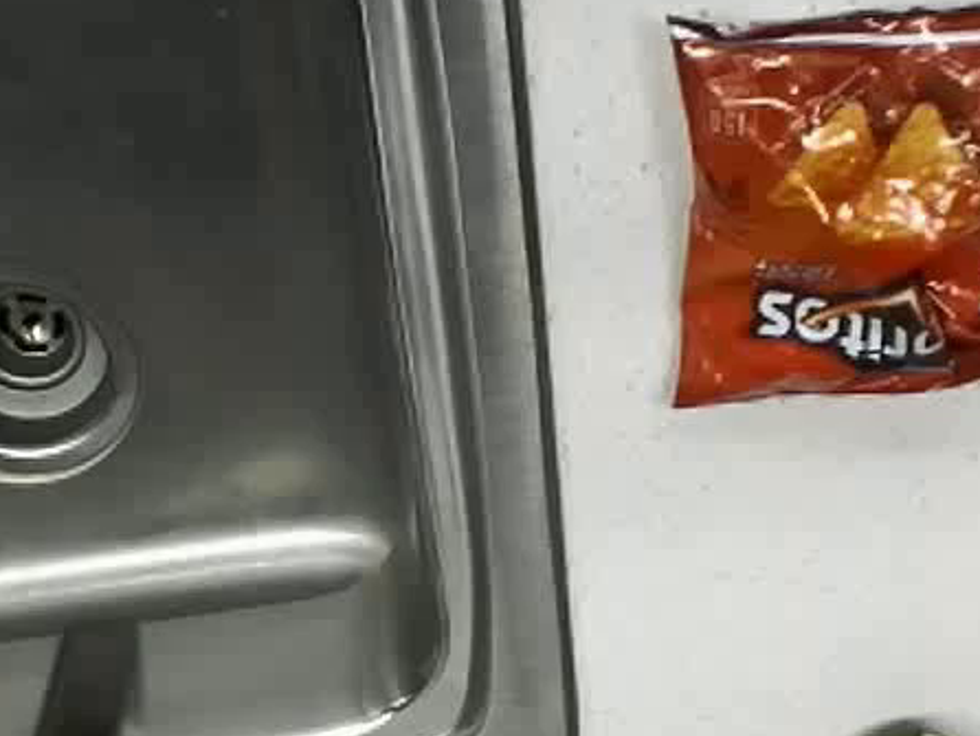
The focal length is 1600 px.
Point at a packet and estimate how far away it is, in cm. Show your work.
Location: (877, 121)
Opposite edges: (895, 11), (910, 391)
Size in pixels = sqrt((910 - 895)^2 + (391 - 11)^2) = 380 px
Physical size ≈ 12.5 cm
Distance from the camera = focal length * physical size / size in pixels = 1600 * 12.5 / 380 = 52.6 cm
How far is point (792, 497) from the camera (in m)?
0.623
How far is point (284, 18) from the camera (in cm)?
64.0
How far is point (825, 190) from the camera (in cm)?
50.0
